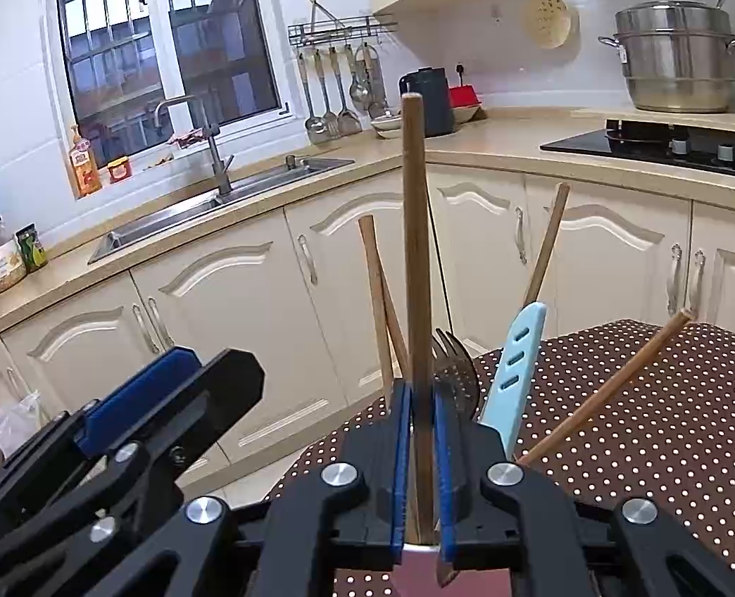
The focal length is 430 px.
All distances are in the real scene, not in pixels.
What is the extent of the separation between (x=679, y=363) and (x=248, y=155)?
4.979 ft

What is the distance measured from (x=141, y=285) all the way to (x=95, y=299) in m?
0.127

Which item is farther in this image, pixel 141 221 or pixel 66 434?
pixel 141 221

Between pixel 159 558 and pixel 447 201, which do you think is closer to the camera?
pixel 159 558

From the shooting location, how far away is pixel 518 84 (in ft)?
4.622

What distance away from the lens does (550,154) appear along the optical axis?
81.9cm

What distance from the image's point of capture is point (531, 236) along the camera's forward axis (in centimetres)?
93.2

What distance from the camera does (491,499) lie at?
72 millimetres

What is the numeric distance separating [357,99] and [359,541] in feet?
5.697

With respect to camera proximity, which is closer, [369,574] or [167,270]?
[369,574]

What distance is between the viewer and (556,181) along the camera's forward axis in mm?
798

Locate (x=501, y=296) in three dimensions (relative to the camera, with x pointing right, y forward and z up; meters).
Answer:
(0.358, 1.127, 0.006)

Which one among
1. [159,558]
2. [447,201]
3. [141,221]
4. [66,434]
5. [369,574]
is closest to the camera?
[159,558]

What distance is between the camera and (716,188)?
0.488 m

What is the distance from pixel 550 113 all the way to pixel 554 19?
13.96 inches

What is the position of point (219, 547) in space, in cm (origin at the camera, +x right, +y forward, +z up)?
(-2.6, 6.2, -4.2)

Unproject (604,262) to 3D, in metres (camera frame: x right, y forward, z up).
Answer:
(0.468, 0.769, 0.069)

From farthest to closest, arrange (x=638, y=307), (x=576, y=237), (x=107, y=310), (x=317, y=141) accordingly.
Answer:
(x=317, y=141) → (x=107, y=310) → (x=576, y=237) → (x=638, y=307)

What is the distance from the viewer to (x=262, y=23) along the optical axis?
1.417 metres

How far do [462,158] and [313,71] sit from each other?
32.80 inches

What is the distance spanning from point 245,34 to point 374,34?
52.6 cm

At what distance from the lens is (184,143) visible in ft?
4.197

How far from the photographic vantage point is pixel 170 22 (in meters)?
1.267
